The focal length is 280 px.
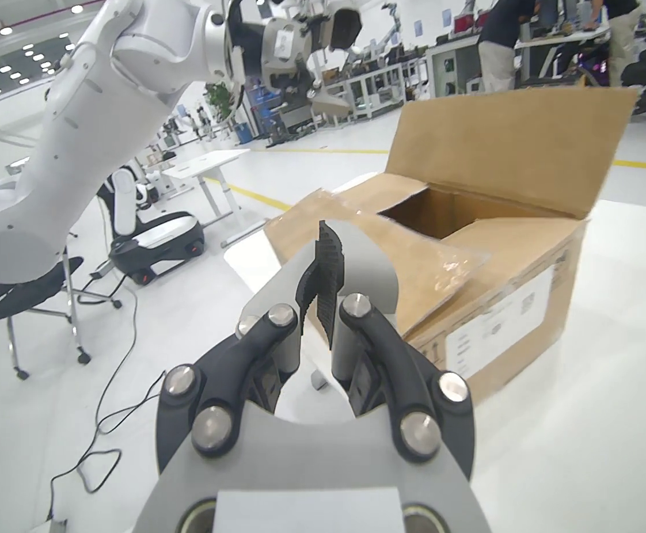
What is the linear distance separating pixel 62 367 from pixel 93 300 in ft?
2.20

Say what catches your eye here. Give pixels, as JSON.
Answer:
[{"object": "box", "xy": [483, 248]}, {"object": "cable", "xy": [117, 417]}]

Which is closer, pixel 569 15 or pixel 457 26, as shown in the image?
pixel 569 15

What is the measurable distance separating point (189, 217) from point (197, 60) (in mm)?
2141

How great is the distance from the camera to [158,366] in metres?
1.36

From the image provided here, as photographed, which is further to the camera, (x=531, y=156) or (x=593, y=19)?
(x=593, y=19)

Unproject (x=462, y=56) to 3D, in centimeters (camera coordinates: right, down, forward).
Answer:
(153.8, -231.0, 276.9)

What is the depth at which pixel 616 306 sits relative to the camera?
32.7 centimetres

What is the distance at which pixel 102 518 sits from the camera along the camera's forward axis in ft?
2.78

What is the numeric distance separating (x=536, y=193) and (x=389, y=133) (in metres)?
3.74

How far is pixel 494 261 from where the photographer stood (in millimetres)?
244

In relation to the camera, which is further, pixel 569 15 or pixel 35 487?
pixel 569 15

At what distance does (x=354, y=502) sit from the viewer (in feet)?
0.17

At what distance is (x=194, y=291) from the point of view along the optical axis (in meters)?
1.84

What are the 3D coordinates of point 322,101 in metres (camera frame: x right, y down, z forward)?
(-0.003, -0.185, 0.296)

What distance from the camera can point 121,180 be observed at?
1927 millimetres

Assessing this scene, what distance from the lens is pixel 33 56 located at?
179.10 inches

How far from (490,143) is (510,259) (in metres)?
0.19
